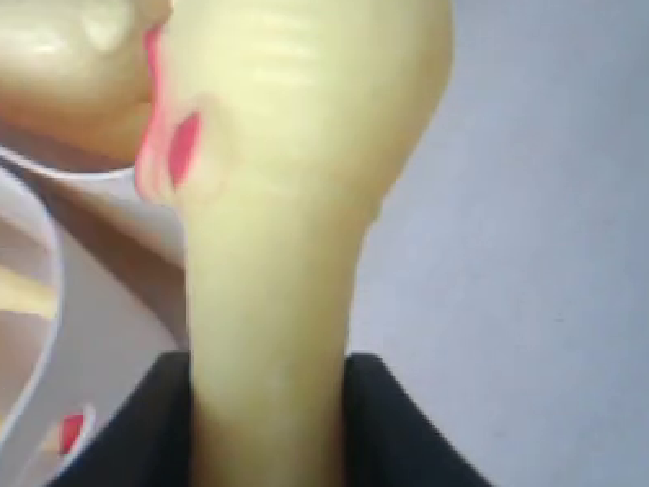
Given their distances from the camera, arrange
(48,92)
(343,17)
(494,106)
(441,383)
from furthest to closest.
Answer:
(494,106), (441,383), (48,92), (343,17)

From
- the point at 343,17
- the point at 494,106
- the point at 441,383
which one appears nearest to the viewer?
the point at 343,17

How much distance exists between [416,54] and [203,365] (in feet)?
0.165

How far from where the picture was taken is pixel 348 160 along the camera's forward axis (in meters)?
0.105

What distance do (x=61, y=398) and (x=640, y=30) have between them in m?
0.310

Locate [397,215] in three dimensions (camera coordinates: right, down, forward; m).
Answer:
(0.034, -0.013, 0.384)

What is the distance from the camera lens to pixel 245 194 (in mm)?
104

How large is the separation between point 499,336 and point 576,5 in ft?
0.565

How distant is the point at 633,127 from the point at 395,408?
315 millimetres

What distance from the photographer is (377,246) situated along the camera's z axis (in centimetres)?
38.0

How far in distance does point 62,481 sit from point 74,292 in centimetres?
19.9

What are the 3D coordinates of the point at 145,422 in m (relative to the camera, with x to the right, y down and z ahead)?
(-0.021, 0.021, 0.093)

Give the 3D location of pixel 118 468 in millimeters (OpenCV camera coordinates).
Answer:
(-21, 23, 83)

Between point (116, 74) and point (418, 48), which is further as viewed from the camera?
point (116, 74)

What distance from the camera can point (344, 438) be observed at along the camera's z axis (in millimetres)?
113

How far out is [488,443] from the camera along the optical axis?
0.341m

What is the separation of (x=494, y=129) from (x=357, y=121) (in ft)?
0.976

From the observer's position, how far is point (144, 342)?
0.324 meters

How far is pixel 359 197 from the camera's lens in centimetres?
10.7

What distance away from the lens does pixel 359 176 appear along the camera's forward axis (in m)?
0.106

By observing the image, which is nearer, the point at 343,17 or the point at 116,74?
the point at 343,17

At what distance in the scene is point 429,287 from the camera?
14.51 inches

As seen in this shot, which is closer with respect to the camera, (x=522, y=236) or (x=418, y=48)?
(x=418, y=48)
